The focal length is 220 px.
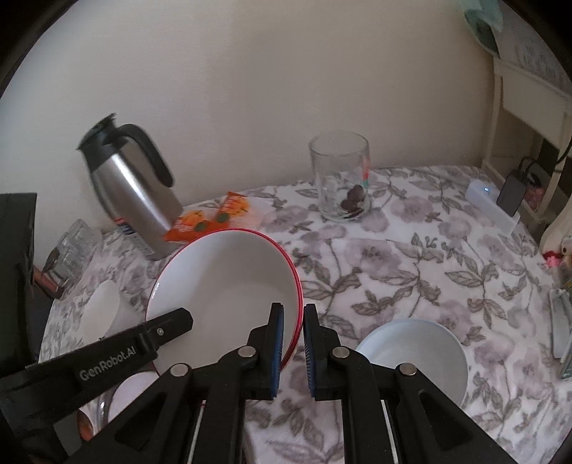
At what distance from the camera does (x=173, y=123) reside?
32.9 cm

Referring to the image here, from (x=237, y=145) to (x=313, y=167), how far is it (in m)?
0.192

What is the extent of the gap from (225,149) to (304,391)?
42.1 cm

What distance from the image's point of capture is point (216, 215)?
13.11 inches

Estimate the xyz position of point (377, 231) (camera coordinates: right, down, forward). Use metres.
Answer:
(0.124, -0.029, 0.293)

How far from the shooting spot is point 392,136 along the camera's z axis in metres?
0.360

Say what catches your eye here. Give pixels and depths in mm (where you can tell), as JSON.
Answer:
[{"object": "pale blue bowl", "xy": [410, 349], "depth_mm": 170}, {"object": "glass mug", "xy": [341, 178]}, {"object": "white shelf", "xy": [529, 107]}]

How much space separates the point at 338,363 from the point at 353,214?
0.266 m

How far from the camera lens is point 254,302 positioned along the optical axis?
0.162 meters

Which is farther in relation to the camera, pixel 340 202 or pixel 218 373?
pixel 340 202

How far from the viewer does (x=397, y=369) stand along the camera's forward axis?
0.216ft

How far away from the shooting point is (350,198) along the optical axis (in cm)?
28.7

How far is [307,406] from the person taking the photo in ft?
0.594

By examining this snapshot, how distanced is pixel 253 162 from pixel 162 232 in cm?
22.2

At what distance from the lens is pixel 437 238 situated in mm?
264

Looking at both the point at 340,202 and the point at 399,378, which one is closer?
the point at 399,378

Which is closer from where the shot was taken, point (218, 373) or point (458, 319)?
point (218, 373)

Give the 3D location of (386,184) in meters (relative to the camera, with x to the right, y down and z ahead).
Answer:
(0.172, -0.121, 0.354)
